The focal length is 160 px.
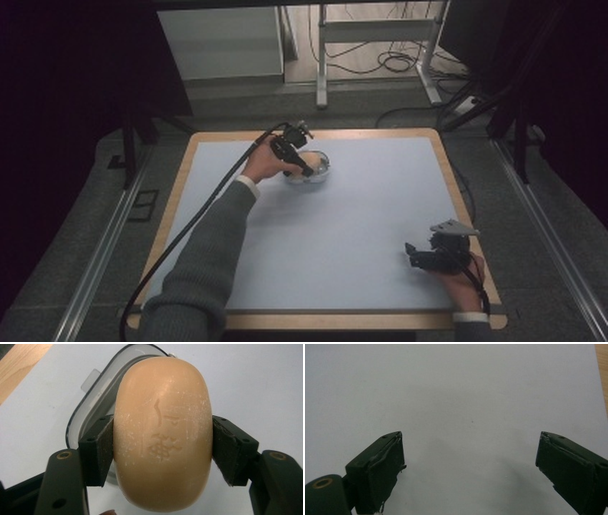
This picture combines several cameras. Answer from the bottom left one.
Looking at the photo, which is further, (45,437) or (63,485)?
(45,437)

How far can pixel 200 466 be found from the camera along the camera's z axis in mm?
86

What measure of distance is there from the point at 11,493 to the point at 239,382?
221mm

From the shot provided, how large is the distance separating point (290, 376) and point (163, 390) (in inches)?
7.40

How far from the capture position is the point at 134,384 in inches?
3.38

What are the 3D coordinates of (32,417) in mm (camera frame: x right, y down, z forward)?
(-145, -15, 187)

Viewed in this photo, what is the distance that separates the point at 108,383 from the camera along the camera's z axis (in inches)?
5.80

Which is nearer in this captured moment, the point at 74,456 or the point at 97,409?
the point at 74,456

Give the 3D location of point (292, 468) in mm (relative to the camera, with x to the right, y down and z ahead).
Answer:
(57, 16, 63)

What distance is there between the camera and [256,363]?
0.186 metres

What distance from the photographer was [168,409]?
7.9 cm

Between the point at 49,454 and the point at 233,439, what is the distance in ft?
0.632

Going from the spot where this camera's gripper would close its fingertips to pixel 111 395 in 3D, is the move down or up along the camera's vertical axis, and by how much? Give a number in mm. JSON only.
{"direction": "up", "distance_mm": 30}

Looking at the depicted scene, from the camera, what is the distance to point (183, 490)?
3.30 inches

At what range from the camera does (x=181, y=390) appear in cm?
8.2

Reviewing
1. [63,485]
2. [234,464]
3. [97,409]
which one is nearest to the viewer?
[63,485]

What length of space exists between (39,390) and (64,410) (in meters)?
0.042

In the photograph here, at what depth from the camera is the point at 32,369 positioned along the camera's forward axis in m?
0.195

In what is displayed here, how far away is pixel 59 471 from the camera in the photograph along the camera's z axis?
0.061 m

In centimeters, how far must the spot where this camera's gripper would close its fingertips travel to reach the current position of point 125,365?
7.4

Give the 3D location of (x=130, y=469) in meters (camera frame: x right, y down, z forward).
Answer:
(-0.011, 0.022, 0.083)

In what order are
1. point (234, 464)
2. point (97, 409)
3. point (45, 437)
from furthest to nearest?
point (45, 437) → point (97, 409) → point (234, 464)

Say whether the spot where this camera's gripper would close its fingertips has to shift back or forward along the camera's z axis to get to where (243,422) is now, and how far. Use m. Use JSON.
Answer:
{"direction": "forward", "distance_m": 0.070}

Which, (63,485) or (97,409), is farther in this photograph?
(97,409)

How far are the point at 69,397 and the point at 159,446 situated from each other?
6.35 inches

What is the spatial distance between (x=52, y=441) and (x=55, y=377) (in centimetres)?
8.2

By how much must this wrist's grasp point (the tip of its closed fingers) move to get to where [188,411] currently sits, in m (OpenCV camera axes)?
(0.015, -0.005, -0.026)
